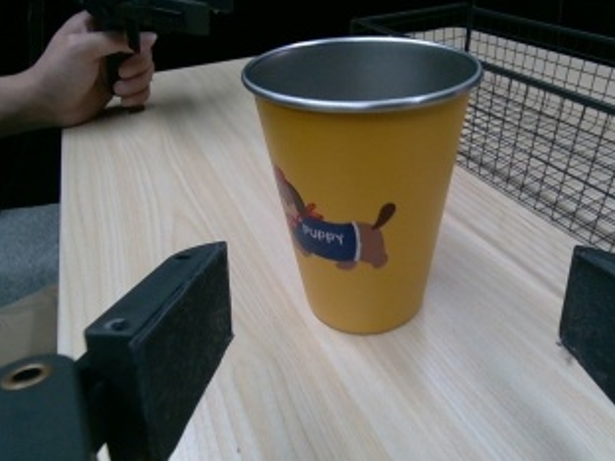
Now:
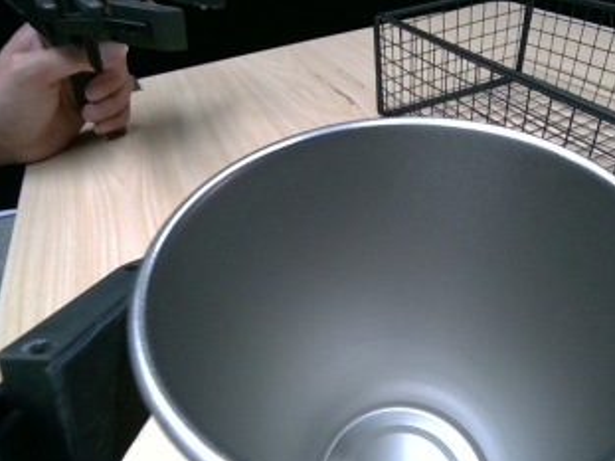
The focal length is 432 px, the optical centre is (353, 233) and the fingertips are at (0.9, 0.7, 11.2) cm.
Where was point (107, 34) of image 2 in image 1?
[150, 19]
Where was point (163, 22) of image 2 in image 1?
[193, 12]
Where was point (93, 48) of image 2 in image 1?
[134, 32]
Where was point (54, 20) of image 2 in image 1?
[114, 5]
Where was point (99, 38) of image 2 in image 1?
[142, 23]
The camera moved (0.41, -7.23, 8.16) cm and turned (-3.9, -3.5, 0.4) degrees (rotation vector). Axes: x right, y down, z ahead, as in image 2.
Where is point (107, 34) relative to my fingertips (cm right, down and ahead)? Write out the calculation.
In image 1: (150, 19)
Lens distortion: small
With the camera's turn undone = (150, 19) rotated by (3.9, 3.5, -0.4) degrees = (173, -11)
Shift in x = 173 - 107 = 66 px
Pixels from centre = 173 - 353 = -180 px
Depth = (focal length * move right - pixels from centre * move ahead) / shift = (432 * 0.41 - (-180) * 8.16) / 66 = (177.12 - (-1468.8)) / 66 = 1645.92 / 66 = 24.9 cm
Right of the camera: about -14.3 cm
Down from the camera: about -11.6 cm
Offset = (right, down, depth) - fingertips = (-14.3, -11.6, 24.9) - (0.9, 0.7, 11.2) = (-15.2, -12.3, 13.7) cm
Between the fingers? no
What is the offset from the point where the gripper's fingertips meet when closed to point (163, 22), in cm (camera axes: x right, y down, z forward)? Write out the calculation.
In image 1: (193, 12)
Lens distortion: small
With the camera's turn undone = (193, 12) rotated by (3.9, 3.5, -0.4) degrees = (215, -20)
Shift in x = 215 - 163 = 52 px
Pixels from centre = 215 - 353 = -138 px
Depth = (focal length * move right - pixels from centre * move ahead) / shift = (432 * 0.41 - (-138) * 8.16) / 52 = (177.12 - (-1126.08)) / 52 = 1303.2 / 52 = 25.1 cm
Right of the camera = (x - centre x) * depth / focal length = (163 - 353) * 25.1 / 432 = -11.0 cm
Down from the camera = (y - centre y) * depth / focal length = (22 - 233) * 25.1 / 432 = -12.3 cm
Offset = (right, down, depth) - fingertips = (-11.0, -12.3, 25.1) - (0.9, 0.7, 11.2) = (-11.9, -13.0, 13.9) cm
Between the fingers? no
